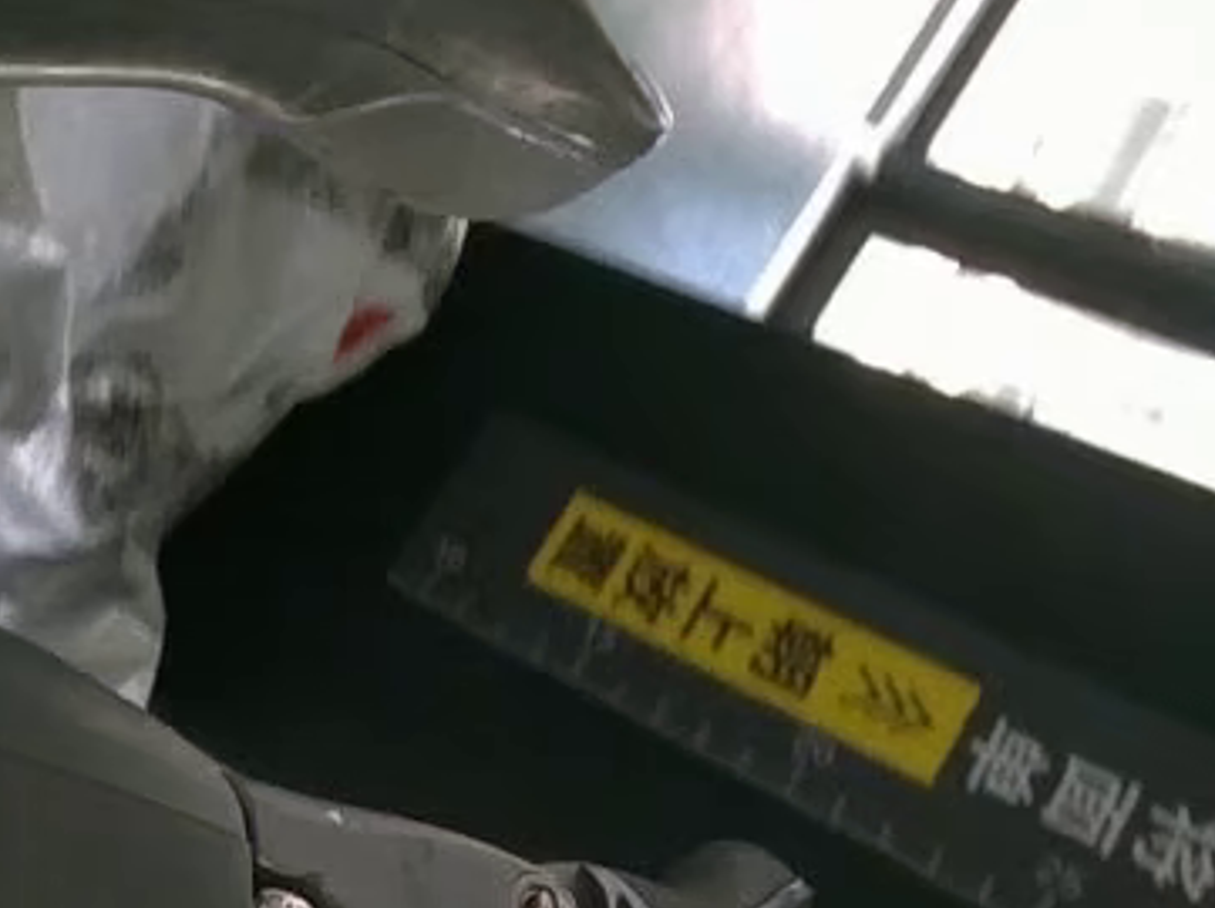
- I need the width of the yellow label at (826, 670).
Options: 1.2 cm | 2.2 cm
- 2.2 cm
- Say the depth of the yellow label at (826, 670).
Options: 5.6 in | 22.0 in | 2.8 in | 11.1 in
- 11.1 in
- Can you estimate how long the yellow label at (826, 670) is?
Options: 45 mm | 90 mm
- 90 mm
